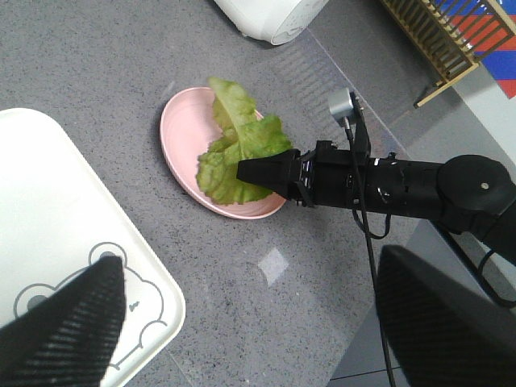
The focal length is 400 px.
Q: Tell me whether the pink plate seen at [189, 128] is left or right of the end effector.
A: left
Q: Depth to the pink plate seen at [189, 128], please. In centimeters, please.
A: 51.8
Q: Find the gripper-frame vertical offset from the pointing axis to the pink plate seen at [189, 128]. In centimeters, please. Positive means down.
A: 6.1
